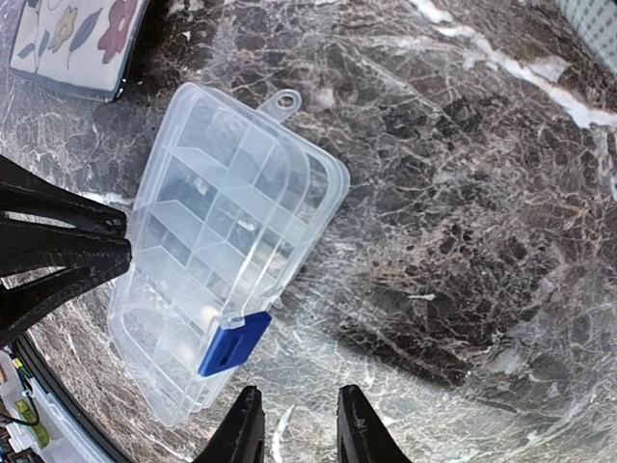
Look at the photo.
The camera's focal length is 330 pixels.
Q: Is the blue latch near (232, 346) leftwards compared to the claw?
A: Yep
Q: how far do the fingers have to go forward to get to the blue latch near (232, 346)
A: 0.3 in from the fingertips.
